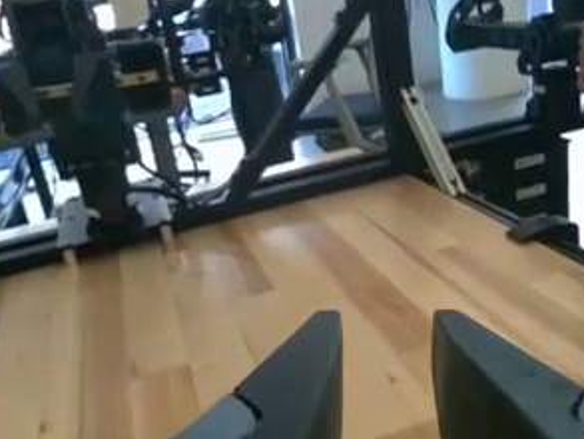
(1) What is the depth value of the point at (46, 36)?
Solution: 57.9 cm
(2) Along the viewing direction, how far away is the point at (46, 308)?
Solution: 62.0 cm
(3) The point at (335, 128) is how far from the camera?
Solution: 251.6 cm
